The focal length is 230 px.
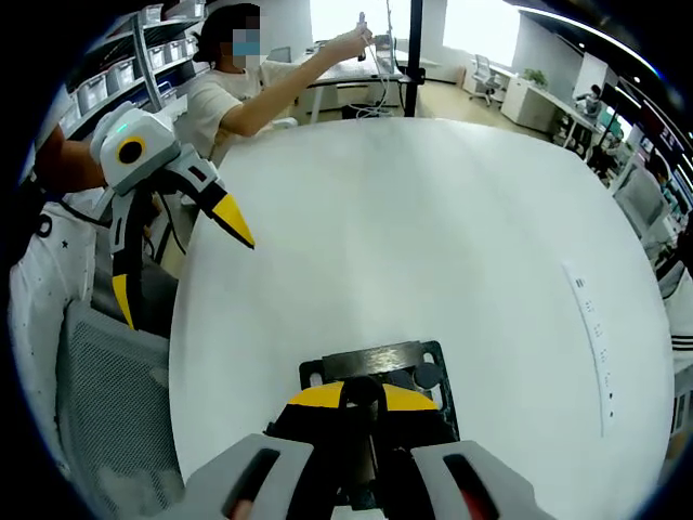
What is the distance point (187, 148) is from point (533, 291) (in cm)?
43.3

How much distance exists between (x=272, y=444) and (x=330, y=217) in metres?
0.282

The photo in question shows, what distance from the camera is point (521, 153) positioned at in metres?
0.418

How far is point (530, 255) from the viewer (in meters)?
0.268

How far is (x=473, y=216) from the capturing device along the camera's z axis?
0.301 m

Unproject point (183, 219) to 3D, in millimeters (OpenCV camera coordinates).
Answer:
(-650, -212, 668)

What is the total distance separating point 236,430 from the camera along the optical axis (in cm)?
17.4

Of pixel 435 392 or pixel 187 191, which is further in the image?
pixel 435 392

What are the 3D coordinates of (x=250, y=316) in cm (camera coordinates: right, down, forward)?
(-11.8, 4.6, 23.6)

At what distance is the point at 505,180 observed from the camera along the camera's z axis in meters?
0.351

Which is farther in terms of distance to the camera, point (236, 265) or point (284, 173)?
point (284, 173)

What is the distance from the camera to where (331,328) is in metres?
0.229

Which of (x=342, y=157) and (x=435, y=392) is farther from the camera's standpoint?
(x=342, y=157)

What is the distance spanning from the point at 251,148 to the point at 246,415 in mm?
497

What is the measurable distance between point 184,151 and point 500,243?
0.397 m

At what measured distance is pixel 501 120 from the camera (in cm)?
221.3

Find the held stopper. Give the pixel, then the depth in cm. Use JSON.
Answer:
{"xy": [364, 397], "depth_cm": 10.9}

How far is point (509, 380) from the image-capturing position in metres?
0.192
